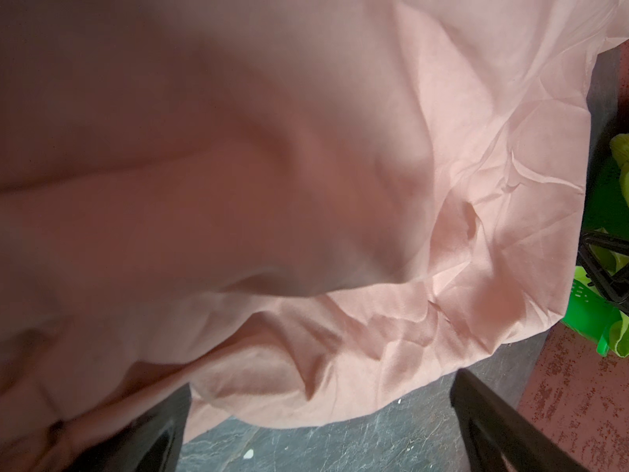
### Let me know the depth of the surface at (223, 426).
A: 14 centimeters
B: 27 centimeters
A

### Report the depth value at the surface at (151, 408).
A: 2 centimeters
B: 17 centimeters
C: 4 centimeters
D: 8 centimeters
D

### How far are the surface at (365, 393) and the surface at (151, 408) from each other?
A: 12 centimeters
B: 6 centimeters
A

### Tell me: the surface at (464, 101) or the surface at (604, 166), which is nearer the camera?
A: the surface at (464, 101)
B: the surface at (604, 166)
A

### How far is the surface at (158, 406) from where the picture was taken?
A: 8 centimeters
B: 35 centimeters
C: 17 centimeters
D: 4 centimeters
A

